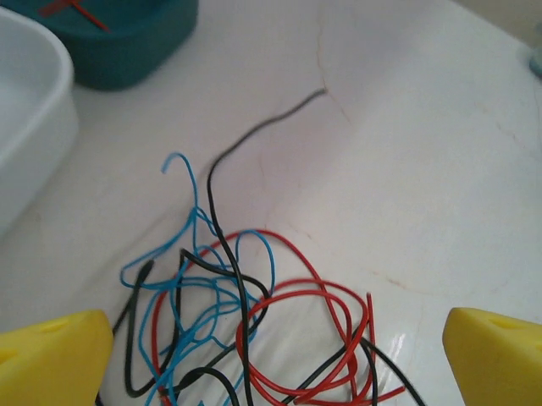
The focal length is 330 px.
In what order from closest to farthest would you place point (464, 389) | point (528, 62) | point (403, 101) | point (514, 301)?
1. point (464, 389)
2. point (514, 301)
3. point (403, 101)
4. point (528, 62)

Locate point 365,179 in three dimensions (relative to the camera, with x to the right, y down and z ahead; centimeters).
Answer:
(8.2, -2.0, 29.2)

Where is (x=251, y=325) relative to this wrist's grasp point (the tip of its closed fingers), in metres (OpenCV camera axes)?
(-0.015, 0.046, 0.124)

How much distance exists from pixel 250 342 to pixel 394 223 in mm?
151

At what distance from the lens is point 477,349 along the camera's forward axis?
8.0 centimetres

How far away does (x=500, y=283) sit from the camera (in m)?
0.27

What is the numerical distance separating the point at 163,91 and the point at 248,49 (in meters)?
0.10

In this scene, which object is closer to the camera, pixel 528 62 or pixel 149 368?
pixel 149 368

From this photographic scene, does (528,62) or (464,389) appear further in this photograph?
(528,62)

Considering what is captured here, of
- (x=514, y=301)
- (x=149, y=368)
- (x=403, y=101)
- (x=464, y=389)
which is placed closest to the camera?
(x=464, y=389)

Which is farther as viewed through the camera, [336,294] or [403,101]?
[403,101]

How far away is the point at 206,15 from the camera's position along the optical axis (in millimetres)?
345

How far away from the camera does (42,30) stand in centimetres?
20.8

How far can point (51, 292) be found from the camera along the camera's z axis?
203 mm

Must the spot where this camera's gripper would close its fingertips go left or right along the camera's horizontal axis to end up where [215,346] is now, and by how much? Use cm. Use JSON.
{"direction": "left", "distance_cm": 3.7}

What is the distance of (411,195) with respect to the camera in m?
0.29

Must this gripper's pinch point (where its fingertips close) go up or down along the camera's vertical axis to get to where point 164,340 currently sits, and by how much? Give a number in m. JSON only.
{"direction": "down", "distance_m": 0.050}

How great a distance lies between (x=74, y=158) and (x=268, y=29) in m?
0.24

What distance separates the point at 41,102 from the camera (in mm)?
254

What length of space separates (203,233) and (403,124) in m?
0.23

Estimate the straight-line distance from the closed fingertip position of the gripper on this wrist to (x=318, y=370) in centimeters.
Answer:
13.8

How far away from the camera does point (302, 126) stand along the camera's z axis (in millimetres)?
304

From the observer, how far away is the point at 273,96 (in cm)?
31.4

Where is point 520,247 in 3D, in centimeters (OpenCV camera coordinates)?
(22.1, 4.0, 29.3)

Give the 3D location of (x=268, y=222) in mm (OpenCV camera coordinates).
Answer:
(-2, 15, 255)

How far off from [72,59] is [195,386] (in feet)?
0.78

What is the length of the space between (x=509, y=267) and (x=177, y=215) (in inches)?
10.93
